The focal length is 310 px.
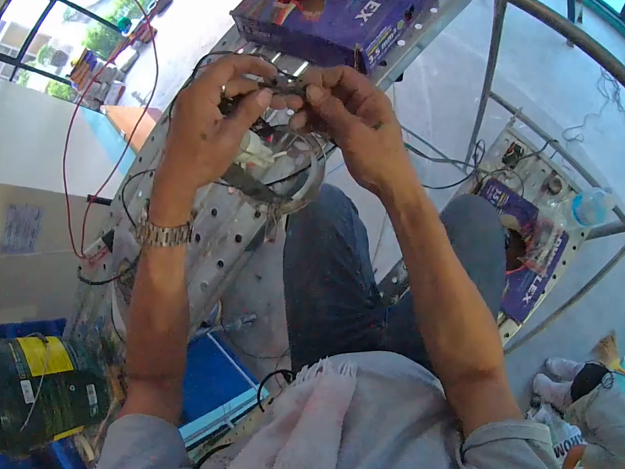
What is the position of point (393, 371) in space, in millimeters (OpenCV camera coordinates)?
(107, 175, 364)

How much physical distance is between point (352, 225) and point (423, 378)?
30.9 centimetres

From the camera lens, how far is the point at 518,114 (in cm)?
70.7

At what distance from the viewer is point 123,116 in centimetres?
232.1

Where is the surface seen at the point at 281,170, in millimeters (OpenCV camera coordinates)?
(-48, -100, 473)

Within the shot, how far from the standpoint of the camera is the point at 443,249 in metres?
0.300

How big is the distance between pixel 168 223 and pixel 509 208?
0.711 m

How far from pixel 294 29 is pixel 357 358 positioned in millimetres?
492

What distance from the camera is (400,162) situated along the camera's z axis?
28.2 cm

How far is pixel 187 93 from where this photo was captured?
0.794ft

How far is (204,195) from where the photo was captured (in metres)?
0.523

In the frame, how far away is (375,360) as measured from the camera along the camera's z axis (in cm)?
38.9

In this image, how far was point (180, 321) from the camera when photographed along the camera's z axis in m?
0.319

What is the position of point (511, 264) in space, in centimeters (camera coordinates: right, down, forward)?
(47.9, 6.3, 63.0)

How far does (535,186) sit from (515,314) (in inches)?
13.43

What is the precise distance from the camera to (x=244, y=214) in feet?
1.587
